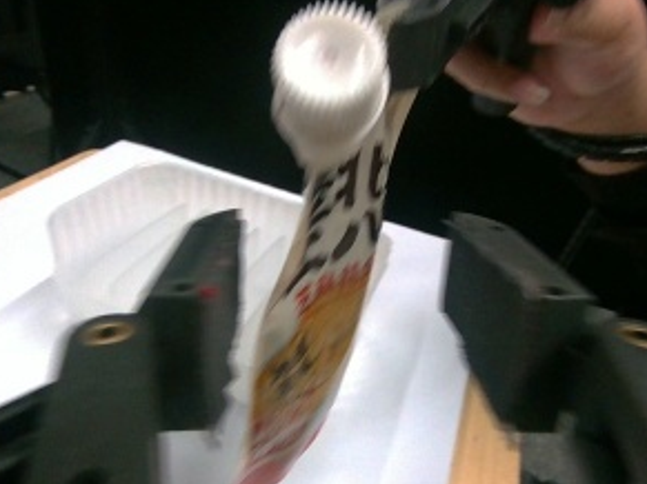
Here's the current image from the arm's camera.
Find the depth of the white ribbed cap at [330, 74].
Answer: 118 millimeters
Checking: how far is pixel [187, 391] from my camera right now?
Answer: 77 millimeters
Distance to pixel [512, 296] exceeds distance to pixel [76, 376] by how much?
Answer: 21 millimeters
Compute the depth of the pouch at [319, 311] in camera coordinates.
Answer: 142 millimeters
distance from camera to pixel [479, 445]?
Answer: 349 millimeters
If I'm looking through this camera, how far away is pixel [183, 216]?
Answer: 420 millimeters
